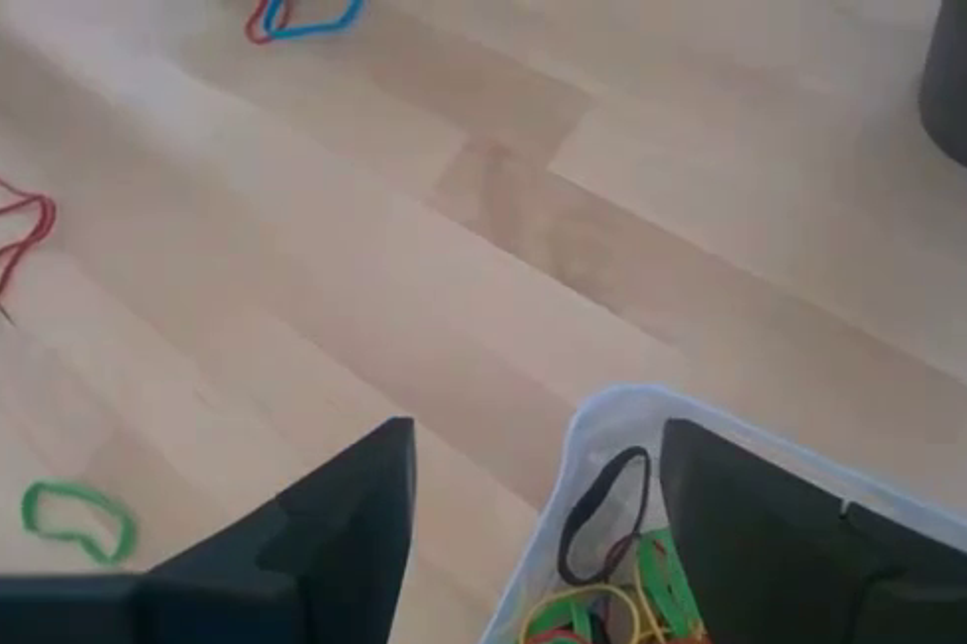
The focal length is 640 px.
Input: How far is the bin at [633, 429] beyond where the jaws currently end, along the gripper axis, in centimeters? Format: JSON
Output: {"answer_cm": 14.9}
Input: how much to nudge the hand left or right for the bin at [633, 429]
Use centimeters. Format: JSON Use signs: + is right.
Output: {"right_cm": 5.6}
